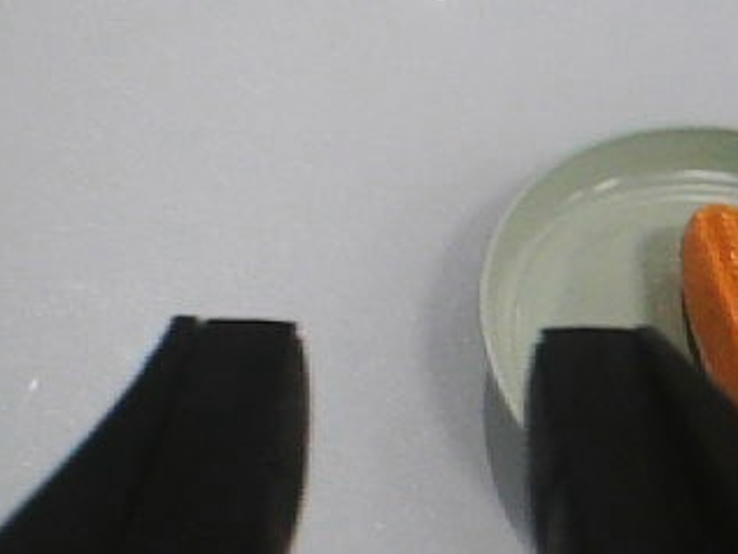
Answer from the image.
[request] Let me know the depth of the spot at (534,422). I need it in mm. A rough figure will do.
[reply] about 108 millimetres
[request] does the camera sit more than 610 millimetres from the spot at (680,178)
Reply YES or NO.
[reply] NO
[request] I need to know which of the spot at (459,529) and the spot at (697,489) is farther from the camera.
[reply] the spot at (459,529)
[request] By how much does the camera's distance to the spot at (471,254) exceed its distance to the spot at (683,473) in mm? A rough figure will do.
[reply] about 341 millimetres
